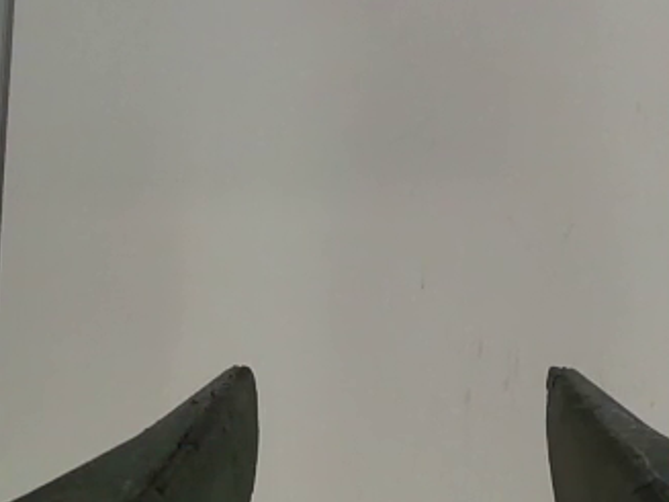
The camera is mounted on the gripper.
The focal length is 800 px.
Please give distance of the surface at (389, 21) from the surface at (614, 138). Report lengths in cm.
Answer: 9.8 cm
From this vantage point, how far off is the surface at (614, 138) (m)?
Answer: 0.287 m.
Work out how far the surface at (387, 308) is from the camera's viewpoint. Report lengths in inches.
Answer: Roughly 11.9 in from the viewpoint.
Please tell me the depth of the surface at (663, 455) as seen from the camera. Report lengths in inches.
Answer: I'd estimate 3.7 in.
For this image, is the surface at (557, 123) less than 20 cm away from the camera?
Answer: No.
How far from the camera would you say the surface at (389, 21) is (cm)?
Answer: The depth is 31.5 cm.
